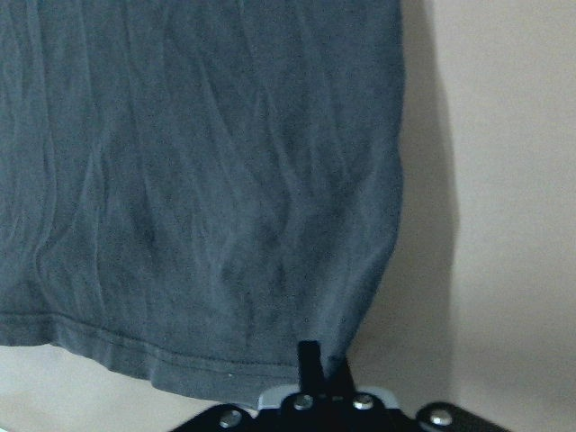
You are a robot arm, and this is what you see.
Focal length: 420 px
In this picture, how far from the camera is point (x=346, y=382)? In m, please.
About 0.127 metres.
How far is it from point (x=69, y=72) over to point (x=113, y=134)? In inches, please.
About 1.6 inches.
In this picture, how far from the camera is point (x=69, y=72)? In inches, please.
About 8.1 inches.
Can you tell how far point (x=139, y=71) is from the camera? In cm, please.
About 18.6 centimetres.
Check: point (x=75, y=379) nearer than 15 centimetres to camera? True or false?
False.
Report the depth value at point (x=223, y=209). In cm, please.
About 17.4 centimetres.
